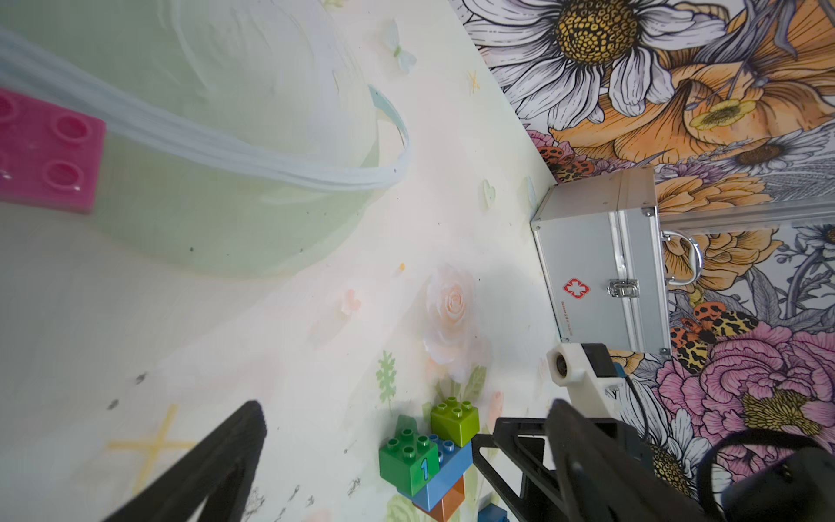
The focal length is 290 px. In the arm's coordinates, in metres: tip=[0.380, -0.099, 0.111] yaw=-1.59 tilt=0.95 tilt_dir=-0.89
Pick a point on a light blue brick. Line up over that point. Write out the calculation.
Light blue brick: pixel (456, 457)
Going straight down, the gripper lands at: (271, 358)
Error right in the picture ≈ 0.139 m
Error up in the picture ≈ -0.094 m
Picture right, in the arm's axes = (cos(yaw), sin(yaw)) = (cos(-1.59), sin(-1.59)) = (-0.019, -1.000)
Picture up, in the arm's axes = (-sin(yaw), cos(yaw)) = (1.000, -0.019)
Move = error right × picture right + error up × picture up = 0.139 × (-0.019, -1.000) + (-0.094) × (1.000, -0.019) = (-0.097, -0.137) m
Goal = tip + move = (0.380, -0.099) + (-0.097, -0.137) = (0.283, -0.236) m
Distance to move = √((-0.097)² + (-0.137)²) = 0.168 m
Already lined up (within 0.02 m)? 0.168 ≥ 0.02, so no
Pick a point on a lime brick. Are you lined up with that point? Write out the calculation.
Lime brick: pixel (453, 416)
Going straight down, the gripper lands at: (271, 358)
Error right in the picture ≈ 0.148 m
Error up in the picture ≈ -0.069 m
Picture right, in the arm's axes = (cos(yaw), sin(yaw)) = (cos(-1.59), sin(-1.59)) = (-0.019, -1.000)
Picture up, in the arm's axes = (-sin(yaw), cos(yaw)) = (1.000, -0.019)
Move = error right × picture right + error up × picture up = 0.148 × (-0.019, -1.000) + (-0.069) × (1.000, -0.019) = (-0.072, -0.147) m
Goal = tip + move = (0.380, -0.099) + (-0.072, -0.147) = (0.308, -0.246) m
Distance to move = √((-0.072)² + (-0.147)²) = 0.164 m
Lined up (within 0.02 m)? 0.164 ≥ 0.02, so no
